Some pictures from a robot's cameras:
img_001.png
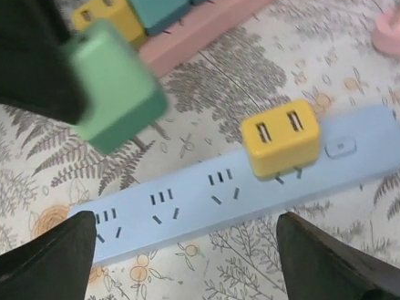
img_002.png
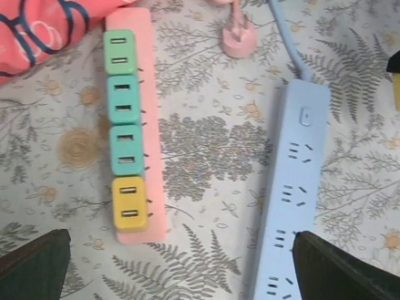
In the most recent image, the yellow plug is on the left.
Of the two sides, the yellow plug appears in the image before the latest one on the right.
